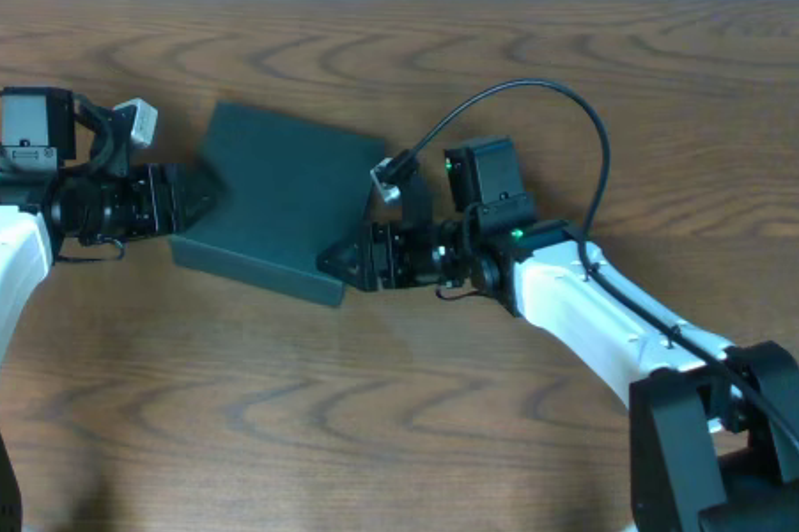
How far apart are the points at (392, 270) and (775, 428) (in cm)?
36.0
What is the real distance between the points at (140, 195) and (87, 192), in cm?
5.3
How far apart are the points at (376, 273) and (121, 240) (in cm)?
24.4
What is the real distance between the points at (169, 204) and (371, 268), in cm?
19.7
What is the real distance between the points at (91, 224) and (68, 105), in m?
0.103
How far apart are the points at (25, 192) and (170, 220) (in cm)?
17.4
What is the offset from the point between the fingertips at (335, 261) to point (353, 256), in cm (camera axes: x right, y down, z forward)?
2.0, -0.6, 2.1
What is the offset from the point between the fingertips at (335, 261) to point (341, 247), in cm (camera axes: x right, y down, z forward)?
0.3, -1.3, -5.2
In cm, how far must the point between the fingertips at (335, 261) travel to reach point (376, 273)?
8.2
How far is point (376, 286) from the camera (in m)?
0.776
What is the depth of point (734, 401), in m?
0.487
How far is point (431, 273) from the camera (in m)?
0.760
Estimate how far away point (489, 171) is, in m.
0.681
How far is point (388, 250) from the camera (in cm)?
75.1
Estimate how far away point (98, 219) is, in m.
0.715
